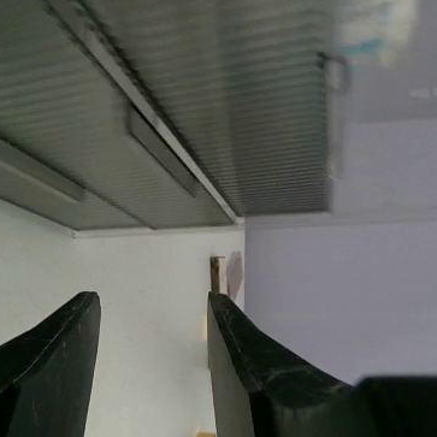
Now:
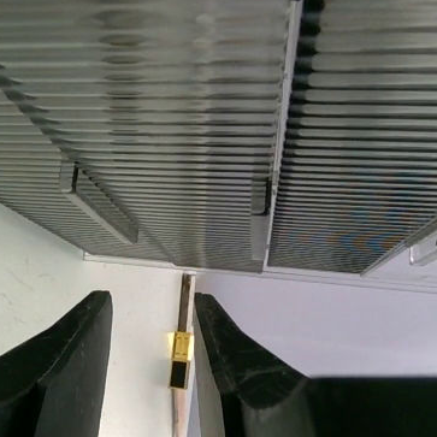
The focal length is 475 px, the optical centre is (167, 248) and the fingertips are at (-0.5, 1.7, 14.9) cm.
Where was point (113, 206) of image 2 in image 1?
[30, 158]
